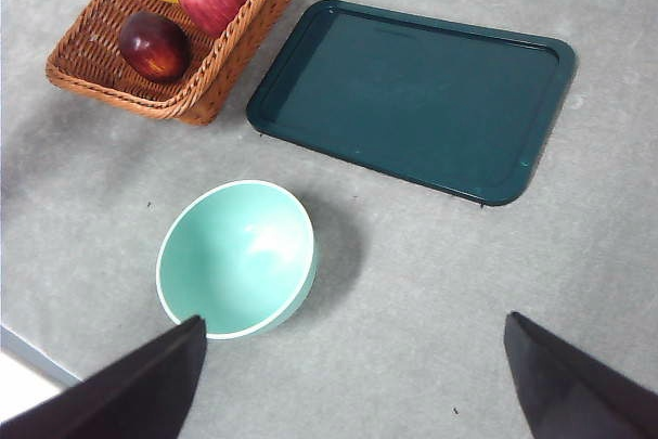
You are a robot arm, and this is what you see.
Direction to move the gripper sideways, toward the dark teal tray at <437, 104>: right.
In the image, the sideways direction toward the bowl at <236, 261> for the gripper is left.
The way the dark teal tray at <437, 104> must go, vertically in the frame, to land at the bowl at <236, 261> is down.
